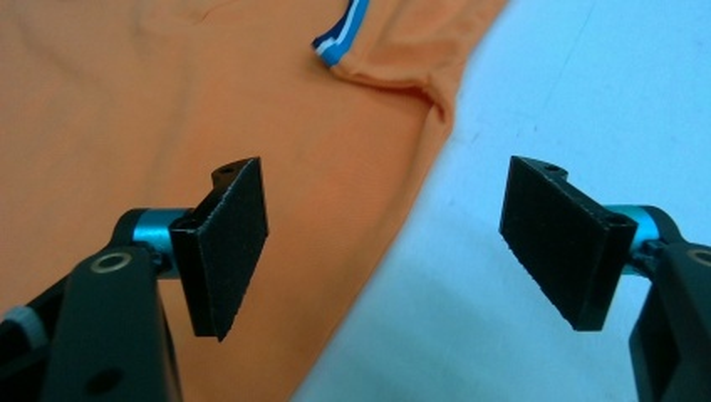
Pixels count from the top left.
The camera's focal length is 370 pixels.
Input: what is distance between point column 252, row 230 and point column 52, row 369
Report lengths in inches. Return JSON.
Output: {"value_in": 2.2}
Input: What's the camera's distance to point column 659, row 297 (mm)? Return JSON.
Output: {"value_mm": 67}
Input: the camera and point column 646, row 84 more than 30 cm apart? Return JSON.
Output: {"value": false}
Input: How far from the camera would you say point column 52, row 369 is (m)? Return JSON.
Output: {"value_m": 0.047}
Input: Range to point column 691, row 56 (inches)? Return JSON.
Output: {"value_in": 8.2}
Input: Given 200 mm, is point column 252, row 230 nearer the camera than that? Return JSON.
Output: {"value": true}
